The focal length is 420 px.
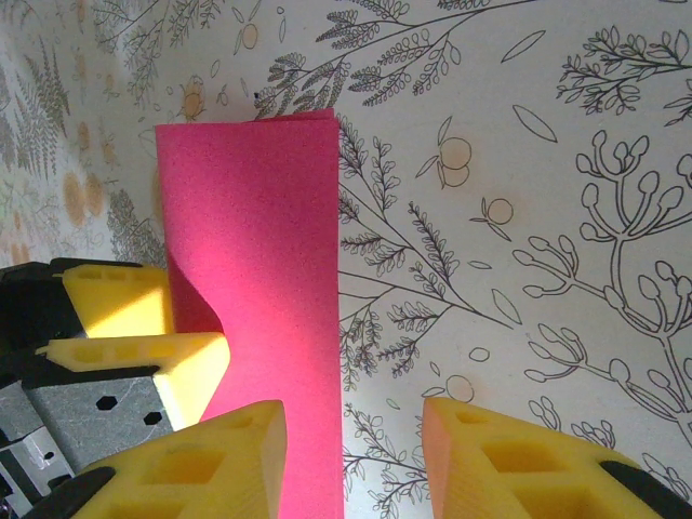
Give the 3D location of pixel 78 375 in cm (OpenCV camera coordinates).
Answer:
(-8.6, 3.7, 13.3)

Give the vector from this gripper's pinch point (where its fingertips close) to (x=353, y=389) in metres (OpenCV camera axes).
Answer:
(0.000, 0.013, 0.064)

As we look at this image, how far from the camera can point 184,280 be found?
0.605ft

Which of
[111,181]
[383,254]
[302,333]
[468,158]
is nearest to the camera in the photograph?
[468,158]

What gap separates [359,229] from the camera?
0.469ft

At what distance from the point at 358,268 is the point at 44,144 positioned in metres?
0.327

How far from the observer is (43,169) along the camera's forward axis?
1.143 ft

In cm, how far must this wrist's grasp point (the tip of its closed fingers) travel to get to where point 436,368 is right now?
4.7

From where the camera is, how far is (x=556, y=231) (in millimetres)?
103

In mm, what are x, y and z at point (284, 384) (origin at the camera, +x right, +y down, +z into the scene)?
(-26, 51, 172)

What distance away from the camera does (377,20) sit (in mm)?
125

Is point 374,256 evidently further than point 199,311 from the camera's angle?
No

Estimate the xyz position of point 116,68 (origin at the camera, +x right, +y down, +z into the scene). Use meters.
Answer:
(-0.132, -0.108, 0.237)

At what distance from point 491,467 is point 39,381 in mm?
134

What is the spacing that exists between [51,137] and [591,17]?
0.371 meters

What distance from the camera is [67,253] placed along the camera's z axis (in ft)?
1.125

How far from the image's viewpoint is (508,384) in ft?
0.386

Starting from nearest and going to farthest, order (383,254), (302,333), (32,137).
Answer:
(383,254)
(302,333)
(32,137)

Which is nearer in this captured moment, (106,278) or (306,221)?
(306,221)

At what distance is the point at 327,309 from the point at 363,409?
39mm

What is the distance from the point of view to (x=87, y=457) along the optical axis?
0.139 metres

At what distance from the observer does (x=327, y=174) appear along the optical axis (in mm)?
147

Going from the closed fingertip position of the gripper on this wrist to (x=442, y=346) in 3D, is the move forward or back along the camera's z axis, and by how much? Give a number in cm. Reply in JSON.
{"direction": "forward", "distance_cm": 3.6}

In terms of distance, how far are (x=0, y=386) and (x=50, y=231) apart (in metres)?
0.293

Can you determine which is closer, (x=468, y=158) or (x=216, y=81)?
(x=468, y=158)

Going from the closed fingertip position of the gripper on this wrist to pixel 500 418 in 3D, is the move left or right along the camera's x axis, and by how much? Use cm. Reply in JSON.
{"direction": "right", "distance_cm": 2.7}

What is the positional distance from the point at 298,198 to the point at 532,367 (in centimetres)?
9.4
